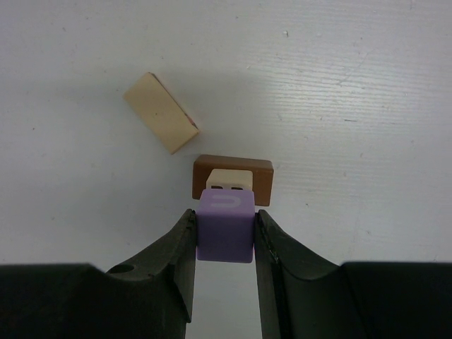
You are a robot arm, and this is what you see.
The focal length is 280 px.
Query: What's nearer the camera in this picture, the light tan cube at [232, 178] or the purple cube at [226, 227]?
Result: The purple cube.
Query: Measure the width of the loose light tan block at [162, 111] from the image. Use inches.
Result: 1 in.
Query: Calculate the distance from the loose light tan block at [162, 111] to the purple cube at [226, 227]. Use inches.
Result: 5 in.
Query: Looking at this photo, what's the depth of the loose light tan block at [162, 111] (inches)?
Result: 8 in.
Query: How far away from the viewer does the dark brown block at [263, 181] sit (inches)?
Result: 8 in.
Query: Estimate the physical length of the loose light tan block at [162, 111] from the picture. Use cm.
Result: 6 cm.
